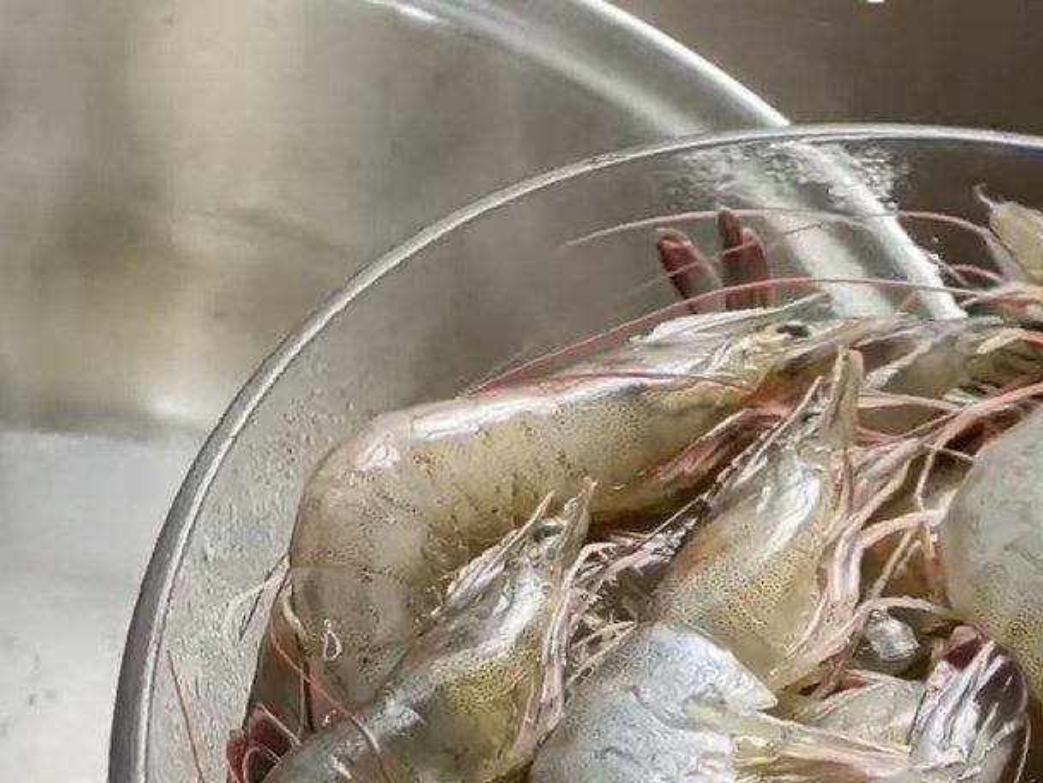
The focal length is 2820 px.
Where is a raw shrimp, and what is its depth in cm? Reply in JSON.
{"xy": [522, 462], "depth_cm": 38.5}
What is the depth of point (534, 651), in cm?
36.0
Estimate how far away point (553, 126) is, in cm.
48.8
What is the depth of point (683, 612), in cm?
36.2
